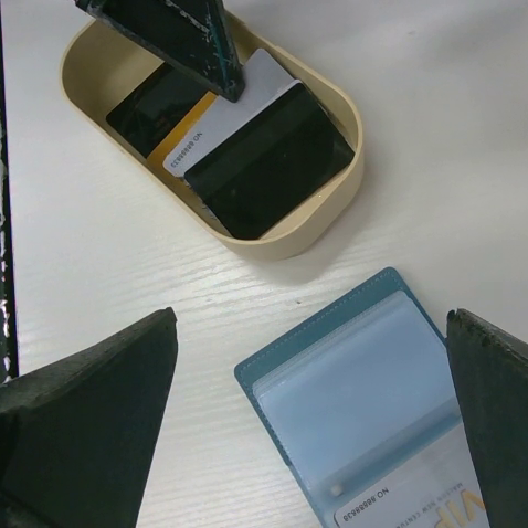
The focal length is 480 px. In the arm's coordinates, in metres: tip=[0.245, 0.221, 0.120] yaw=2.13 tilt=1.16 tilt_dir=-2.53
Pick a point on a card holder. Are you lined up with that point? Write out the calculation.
Card holder: pixel (347, 384)
Where the gripper would land if it went straight down: (334, 350)
Gap right in the image ≈ 0.006 m
Gap up in the image ≈ -0.018 m
Image right, in the arm's axes = (cos(yaw), sin(yaw)) = (cos(2.13), sin(2.13)) = (-0.531, 0.848)
Image up, in the arm's axes = (-sin(yaw), cos(yaw)) = (-0.848, -0.531)
Move = gap right · image right + gap up · image up = 0.006 · (-0.531, 0.848) + (-0.018) · (-0.848, -0.531) = (0.012, 0.015) m
Target = tip + move = (0.245, 0.221) + (0.012, 0.015) = (0.257, 0.236) m
Length of the move = √(0.012² + 0.015²) = 0.019 m
Lined up (within 0.02 m)? 0.019 < 0.02, so yes
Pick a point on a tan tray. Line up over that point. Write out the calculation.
Tan tray: pixel (107, 64)
Where the gripper would land if it went straight down: (334, 350)
Gap right in the image ≈ -0.144 m
Gap up in the image ≈ 0.183 m
Image right, in the arm's axes = (cos(yaw), sin(yaw)) = (cos(2.13), sin(2.13)) = (-0.531, 0.848)
Image up, in the arm's axes = (-sin(yaw), cos(yaw)) = (-0.848, -0.531)
Move = gap right · image right + gap up · image up = -0.144 · (-0.531, 0.848) + 0.183 · (-0.848, -0.531) = (-0.079, -0.219) m
Target = tip + move = (0.245, 0.221) + (-0.079, -0.219) = (0.166, 0.002) m
Length of the move = √((-0.079)² + (-0.219)²) = 0.233 m
Lined up already (within 0.02 m)? 0.233 ≥ 0.02, so no
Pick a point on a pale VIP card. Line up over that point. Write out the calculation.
Pale VIP card: pixel (270, 81)
Where the gripper would land if it went straight down: (334, 350)
Gap right in the image ≈ -0.034 m
Gap up in the image ≈ 0.151 m
Image right, in the arm's axes = (cos(yaw), sin(yaw)) = (cos(2.13), sin(2.13)) = (-0.531, 0.848)
Image up, in the arm's axes = (-sin(yaw), cos(yaw)) = (-0.848, -0.531)
Move = gap right · image right + gap up · image up = -0.034 · (-0.531, 0.848) + 0.151 · (-0.848, -0.531) = (-0.110, -0.109) m
Target = tip + move = (0.245, 0.221) + (-0.110, -0.109) = (0.135, 0.112) m
Length of the move = √((-0.110)² + (-0.109)²) = 0.155 m
Lined up already (within 0.02 m)? 0.155 ≥ 0.02, so no
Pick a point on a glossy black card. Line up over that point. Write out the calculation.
Glossy black card: pixel (286, 152)
Where the gripper would land if it went straight down: (334, 350)
Gap right in the image ≈ -0.027 m
Gap up in the image ≈ 0.116 m
Image right, in the arm's axes = (cos(yaw), sin(yaw)) = (cos(2.13), sin(2.13)) = (-0.531, 0.848)
Image up, in the arm's axes = (-sin(yaw), cos(yaw)) = (-0.848, -0.531)
Move = gap right · image right + gap up · image up = -0.027 · (-0.531, 0.848) + 0.116 · (-0.848, -0.531) = (-0.084, -0.084) m
Target = tip + move = (0.245, 0.221) + (-0.084, -0.084) = (0.161, 0.137) m
Length of the move = √((-0.084)² + (-0.084)²) = 0.119 m
Lined up already (within 0.02 m)? 0.119 ≥ 0.02, so no
